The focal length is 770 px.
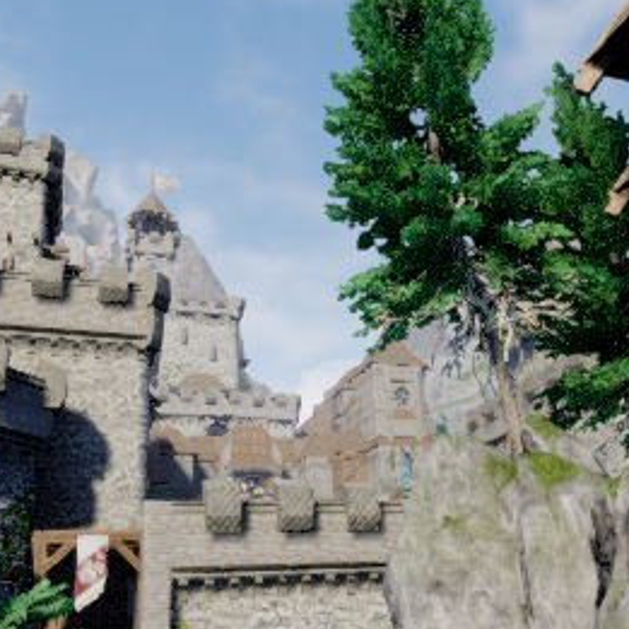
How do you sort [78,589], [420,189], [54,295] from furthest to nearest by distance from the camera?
[54,295] → [78,589] → [420,189]

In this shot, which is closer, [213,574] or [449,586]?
[449,586]

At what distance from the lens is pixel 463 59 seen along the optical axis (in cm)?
1681

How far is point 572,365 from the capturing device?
53.4 meters

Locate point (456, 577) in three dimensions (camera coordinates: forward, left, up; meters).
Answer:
(10.56, -2.05, -3.78)

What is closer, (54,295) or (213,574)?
(213,574)

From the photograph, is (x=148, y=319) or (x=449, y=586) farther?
(x=148, y=319)

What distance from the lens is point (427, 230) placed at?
15.0 meters

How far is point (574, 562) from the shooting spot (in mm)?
9251

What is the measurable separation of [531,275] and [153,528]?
1957 cm

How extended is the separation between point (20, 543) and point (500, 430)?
135ft

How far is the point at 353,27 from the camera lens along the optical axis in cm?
1727

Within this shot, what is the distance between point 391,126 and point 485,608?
413 inches

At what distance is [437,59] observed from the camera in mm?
15409

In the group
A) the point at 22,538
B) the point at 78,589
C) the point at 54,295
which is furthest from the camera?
the point at 54,295

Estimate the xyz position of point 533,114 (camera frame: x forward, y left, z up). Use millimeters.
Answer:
(16069, -4536, 4005)

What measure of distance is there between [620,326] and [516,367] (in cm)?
5480

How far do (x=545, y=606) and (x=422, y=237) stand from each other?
7.80 meters

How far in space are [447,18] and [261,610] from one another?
2279 centimetres

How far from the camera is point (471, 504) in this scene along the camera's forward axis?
1185 cm

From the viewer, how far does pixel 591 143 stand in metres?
18.7

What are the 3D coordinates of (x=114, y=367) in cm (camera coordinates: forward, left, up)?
(3827, 965, -278)

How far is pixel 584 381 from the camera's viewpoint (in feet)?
52.7
